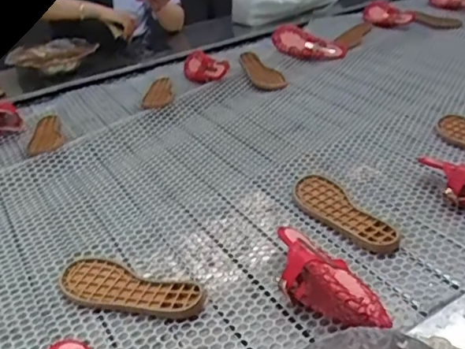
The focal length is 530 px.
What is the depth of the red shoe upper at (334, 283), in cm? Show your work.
Edges: (277, 229), (391, 326)
Real size ≈ 19.1 cm
Apparent size = √((391 - 277)² + (326 - 229)²) = 150 px
Depth = focal length · real size / apparent size = 530 · 19.1 / 150 = 67.5 cm
